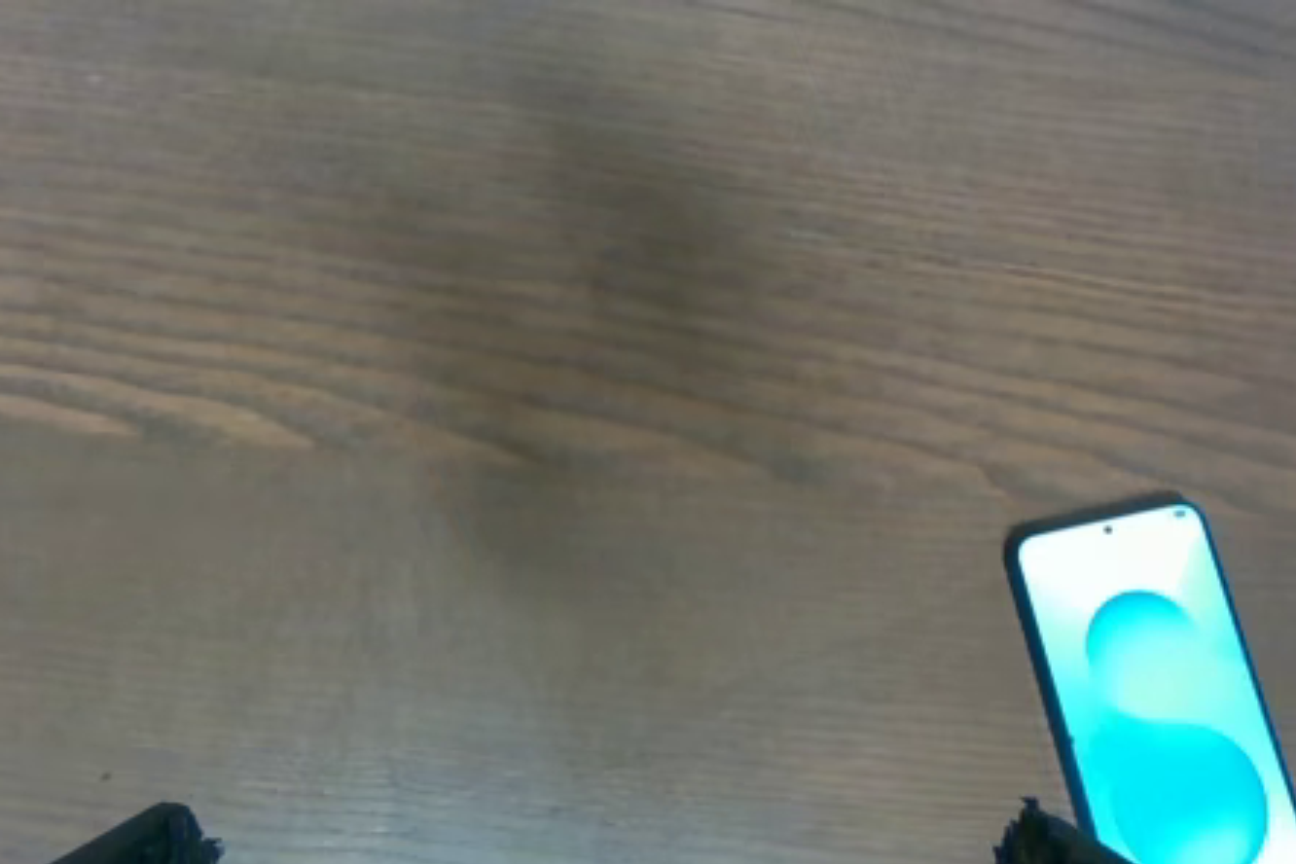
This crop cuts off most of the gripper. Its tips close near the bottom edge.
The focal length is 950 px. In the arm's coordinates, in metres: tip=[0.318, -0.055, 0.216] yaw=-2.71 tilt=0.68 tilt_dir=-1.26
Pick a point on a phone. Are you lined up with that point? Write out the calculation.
Phone: at (1171, 760)
Where the gripper would land if it went straight down: (537, 776)
Gap right in the picture ~ 0.215 m
Gap up in the picture ~ 0.006 m
Picture right, in the arm's axes = (cos(yaw), sin(yaw)) = (cos(-2.71), sin(-2.71)) = (-0.908, -0.418)
Picture up, in the arm's axes = (-sin(yaw), cos(yaw)) = (0.418, -0.908)
Move = gap right * picture right + gap up * picture up = 0.215 * (-0.908, -0.418) + 0.006 * (0.418, -0.908) = (-0.193, -0.095) m
Goal = tip + move = (0.318, -0.055) + (-0.193, -0.095) = (0.125, -0.150) m
Distance to move = sqrt((-0.193)**2 + (-0.095)**2) = 0.215 m
Lined up (within 0.02 m)? 0.215 >= 0.02, so no
